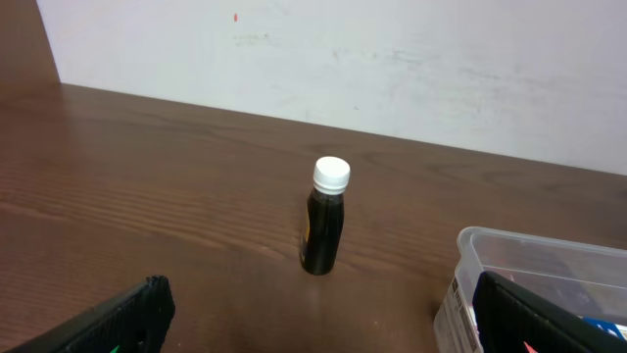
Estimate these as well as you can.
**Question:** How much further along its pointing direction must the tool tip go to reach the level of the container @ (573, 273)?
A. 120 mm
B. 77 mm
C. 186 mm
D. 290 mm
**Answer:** A

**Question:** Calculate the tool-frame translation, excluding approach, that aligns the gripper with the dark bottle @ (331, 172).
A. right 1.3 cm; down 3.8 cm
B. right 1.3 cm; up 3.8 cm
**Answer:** A

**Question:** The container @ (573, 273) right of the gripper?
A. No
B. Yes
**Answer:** B

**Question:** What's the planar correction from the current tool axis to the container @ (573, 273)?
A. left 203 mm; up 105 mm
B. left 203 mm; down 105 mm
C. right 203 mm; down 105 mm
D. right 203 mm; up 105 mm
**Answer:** C

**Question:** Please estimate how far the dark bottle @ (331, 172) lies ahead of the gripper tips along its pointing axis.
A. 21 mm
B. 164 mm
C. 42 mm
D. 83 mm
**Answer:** B

